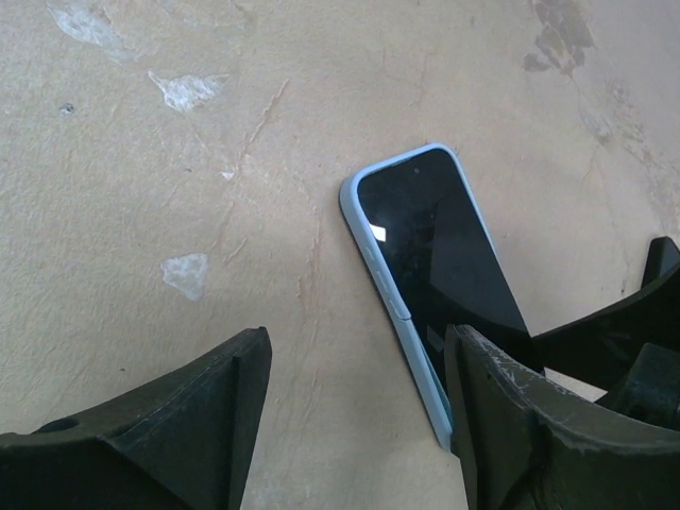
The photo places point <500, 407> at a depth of 0.088m.
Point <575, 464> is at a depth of 0.054m.
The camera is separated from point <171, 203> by 0.172m.
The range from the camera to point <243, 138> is 0.189m.
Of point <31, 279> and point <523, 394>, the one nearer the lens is point <523, 394>.
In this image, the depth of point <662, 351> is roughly 0.116m.
